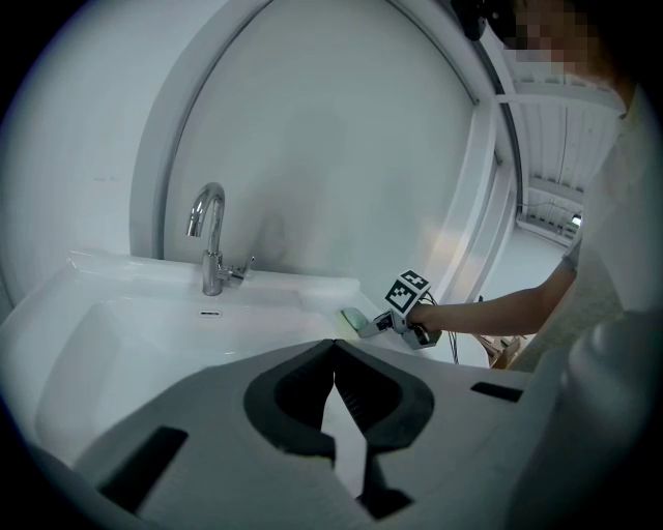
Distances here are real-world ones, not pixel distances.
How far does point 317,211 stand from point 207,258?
41.2 centimetres

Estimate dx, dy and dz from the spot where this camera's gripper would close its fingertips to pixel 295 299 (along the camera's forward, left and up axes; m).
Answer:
(0.345, 0.117, -0.055)

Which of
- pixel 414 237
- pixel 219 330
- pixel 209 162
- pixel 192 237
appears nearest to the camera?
pixel 219 330

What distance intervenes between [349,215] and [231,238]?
47.2 centimetres

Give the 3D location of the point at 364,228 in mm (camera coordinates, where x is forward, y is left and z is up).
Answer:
(714, -149, 167)

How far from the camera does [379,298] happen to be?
98.0 cm

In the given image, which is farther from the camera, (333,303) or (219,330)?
(333,303)

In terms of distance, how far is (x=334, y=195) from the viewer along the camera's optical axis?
588mm

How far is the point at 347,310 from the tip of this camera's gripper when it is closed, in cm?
38.1

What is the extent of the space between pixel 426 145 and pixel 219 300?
1163 mm

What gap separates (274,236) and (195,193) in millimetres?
307

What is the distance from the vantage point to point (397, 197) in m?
0.73

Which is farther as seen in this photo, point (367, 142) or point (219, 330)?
point (367, 142)

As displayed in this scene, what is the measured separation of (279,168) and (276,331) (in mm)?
516

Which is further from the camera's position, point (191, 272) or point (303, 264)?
point (303, 264)

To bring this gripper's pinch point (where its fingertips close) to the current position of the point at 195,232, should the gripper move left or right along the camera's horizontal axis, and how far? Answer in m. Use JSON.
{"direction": "left", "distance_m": 0.196}

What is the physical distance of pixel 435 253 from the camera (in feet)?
3.55

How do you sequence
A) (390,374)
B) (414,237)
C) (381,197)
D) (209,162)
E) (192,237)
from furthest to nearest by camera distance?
1. (414,237)
2. (381,197)
3. (192,237)
4. (209,162)
5. (390,374)

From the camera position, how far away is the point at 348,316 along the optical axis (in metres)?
0.46

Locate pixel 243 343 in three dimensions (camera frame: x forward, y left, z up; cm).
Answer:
(35.5, 23.3, -21.1)

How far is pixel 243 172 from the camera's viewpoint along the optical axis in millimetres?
422

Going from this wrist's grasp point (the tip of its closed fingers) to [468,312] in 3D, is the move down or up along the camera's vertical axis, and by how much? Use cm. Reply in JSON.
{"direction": "down", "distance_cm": 4.2}

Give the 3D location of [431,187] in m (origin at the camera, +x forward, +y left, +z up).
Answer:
(0.818, -0.614, 0.471)

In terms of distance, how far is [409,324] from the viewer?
29.9 centimetres

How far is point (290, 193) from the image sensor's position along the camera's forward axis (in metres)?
0.52

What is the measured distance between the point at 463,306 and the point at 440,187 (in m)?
0.96

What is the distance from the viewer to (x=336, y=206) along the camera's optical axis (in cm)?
61.1
